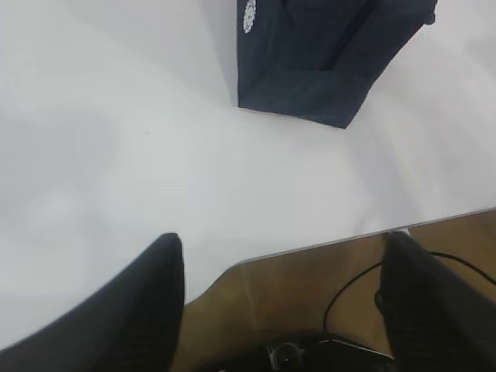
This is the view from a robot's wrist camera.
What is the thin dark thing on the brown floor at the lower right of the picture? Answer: It looks like a black cable.
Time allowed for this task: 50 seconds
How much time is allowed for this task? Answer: 50 seconds
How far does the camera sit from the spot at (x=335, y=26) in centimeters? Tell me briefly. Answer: That's 34.1 cm.
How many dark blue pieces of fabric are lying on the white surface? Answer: One
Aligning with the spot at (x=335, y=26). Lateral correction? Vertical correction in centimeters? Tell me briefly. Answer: Shift 4.2 cm to the right and 3.6 cm up.
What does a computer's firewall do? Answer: It monitors network traffic and blocks connections that aren't allowed.
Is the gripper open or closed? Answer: Open
